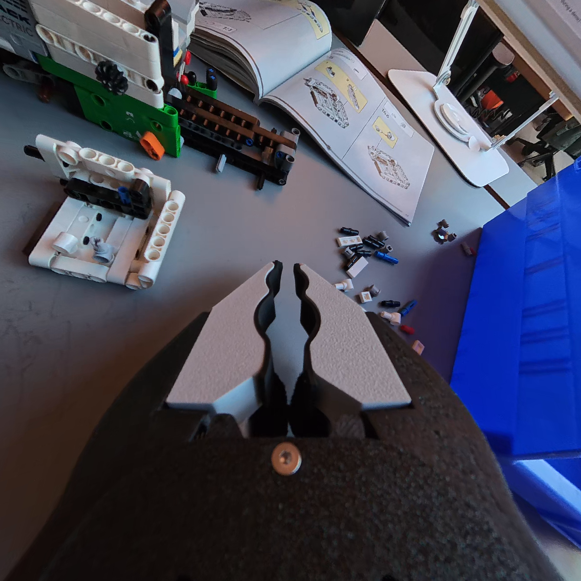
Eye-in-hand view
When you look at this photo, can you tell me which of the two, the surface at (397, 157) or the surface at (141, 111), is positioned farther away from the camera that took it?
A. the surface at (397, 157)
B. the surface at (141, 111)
A. the surface at (397, 157)
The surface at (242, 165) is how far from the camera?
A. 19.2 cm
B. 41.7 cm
A. 19.2 cm
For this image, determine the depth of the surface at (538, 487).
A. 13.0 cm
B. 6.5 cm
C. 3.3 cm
A. 13.0 cm
